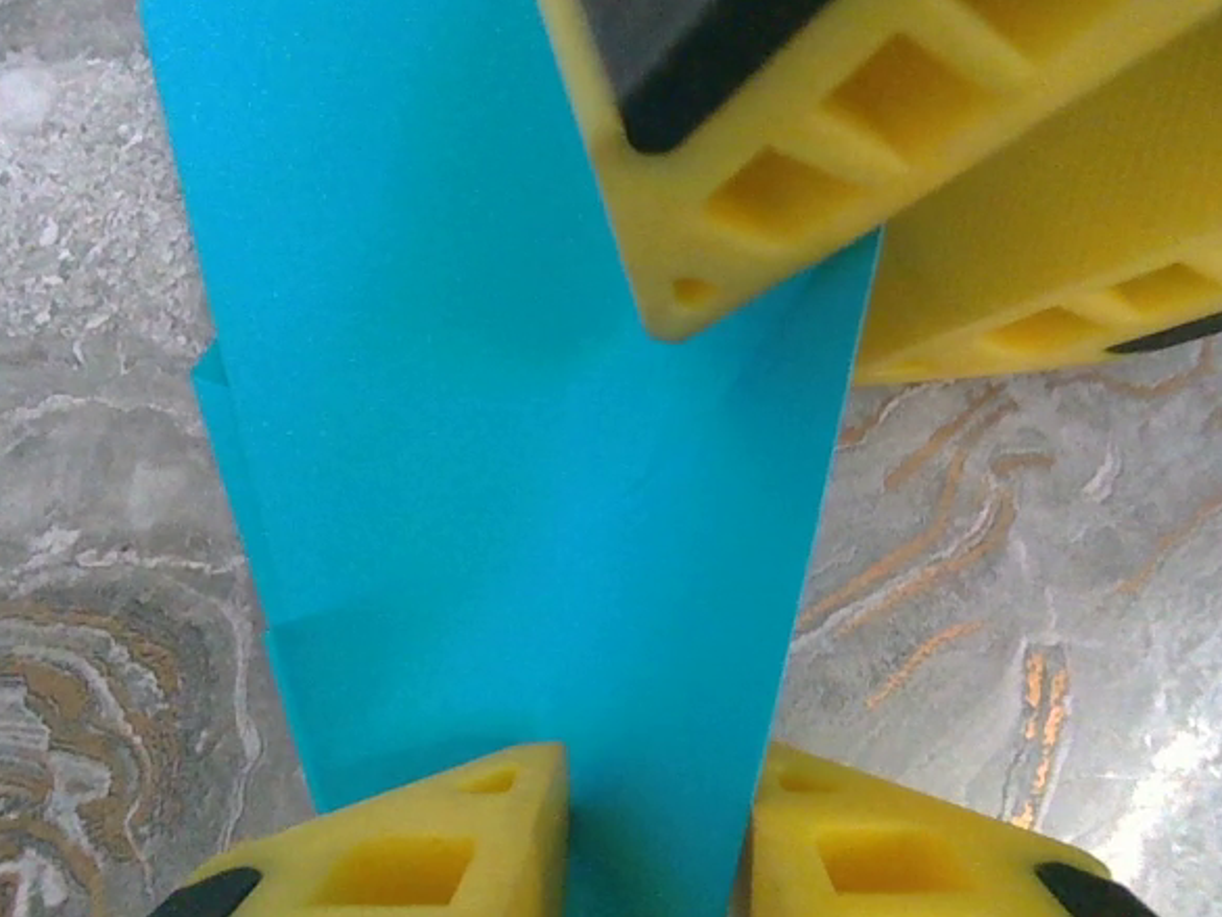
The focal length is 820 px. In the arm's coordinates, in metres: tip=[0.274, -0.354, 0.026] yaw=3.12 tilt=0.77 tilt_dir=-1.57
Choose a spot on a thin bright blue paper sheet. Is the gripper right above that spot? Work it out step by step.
Thin bright blue paper sheet: at (525, 519)
Going straight down, the gripper lands at: (642, 787)
Offset right in the picture ≈ -0.015 m
Offset up in the picture ≈ 0.032 m
Picture right, in the arm's axes = (cos(yaw), sin(yaw)) = (cos(3.12), sin(3.12)) = (-1.000, 0.022)
Picture up, in the arm's axes = (-sin(yaw), cos(yaw)) = (-0.022, -1.000)
Move = offset right * picture right + offset up * picture up = -0.015 * (-1.000, 0.022) + 0.032 * (-0.022, -1.000) = (0.014, -0.032) m
Goal = tip + move = (0.274, -0.354) + (0.014, -0.032) = (0.288, -0.386) m
Length of the move = sqrt(0.014^2 + (-0.032)^2) = 0.035 m
Lined up (within 0.02 m)? 0.035 >= 0.02, so no
